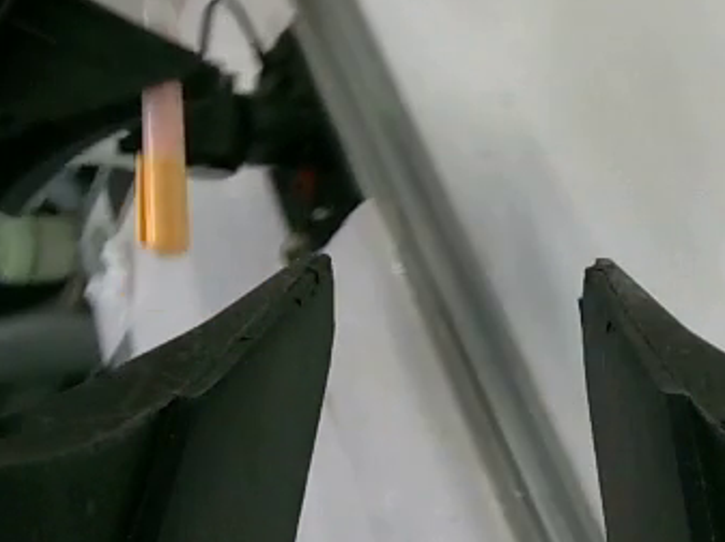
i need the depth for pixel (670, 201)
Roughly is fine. ~42 cm
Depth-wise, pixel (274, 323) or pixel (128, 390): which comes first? Pixel (128, 390)
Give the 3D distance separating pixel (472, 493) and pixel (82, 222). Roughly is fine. ~82 cm
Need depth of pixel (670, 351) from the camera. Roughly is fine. ~10 cm
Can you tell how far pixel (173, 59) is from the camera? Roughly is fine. ~37 cm
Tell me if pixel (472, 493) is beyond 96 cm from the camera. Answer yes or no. No
